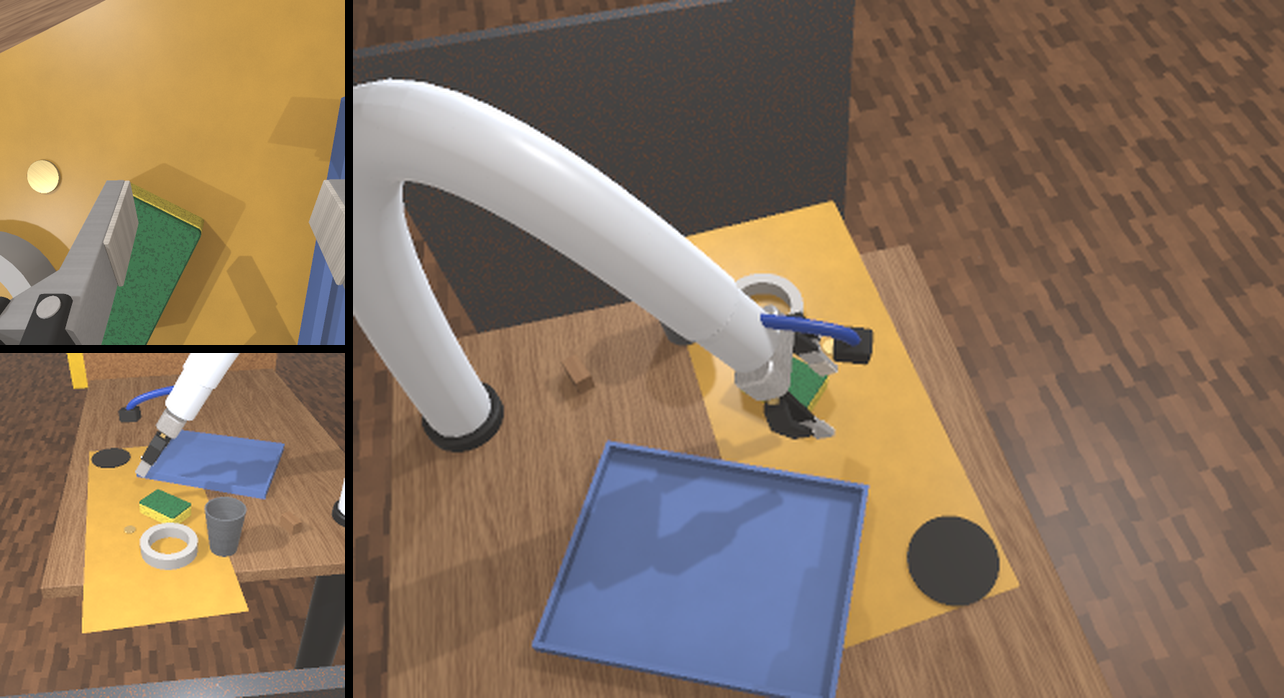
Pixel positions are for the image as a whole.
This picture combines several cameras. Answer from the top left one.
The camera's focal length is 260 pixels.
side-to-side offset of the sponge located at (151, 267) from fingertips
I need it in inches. For the sponge located at (151, 267): 1.5 in to the left.
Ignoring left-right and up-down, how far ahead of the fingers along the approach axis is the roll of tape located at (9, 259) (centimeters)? It's 2.9 cm.
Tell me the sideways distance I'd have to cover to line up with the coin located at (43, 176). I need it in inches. Should be 4.7 in to the left.
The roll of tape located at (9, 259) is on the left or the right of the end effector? I'd say left.
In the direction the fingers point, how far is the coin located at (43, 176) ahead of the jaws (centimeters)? Roughly 7.2 cm ahead of the tips.
